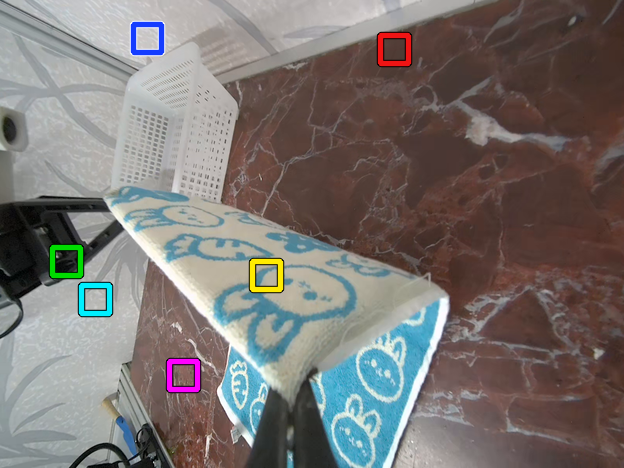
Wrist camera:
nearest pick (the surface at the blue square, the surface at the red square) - The surface at the red square.
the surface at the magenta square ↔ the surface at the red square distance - 23.5 inches.
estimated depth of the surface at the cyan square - 25.1 inches.
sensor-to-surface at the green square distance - 8.1 inches.
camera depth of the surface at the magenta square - 19.6 inches.
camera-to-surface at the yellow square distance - 5.2 inches.
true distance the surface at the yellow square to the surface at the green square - 7.9 inches.
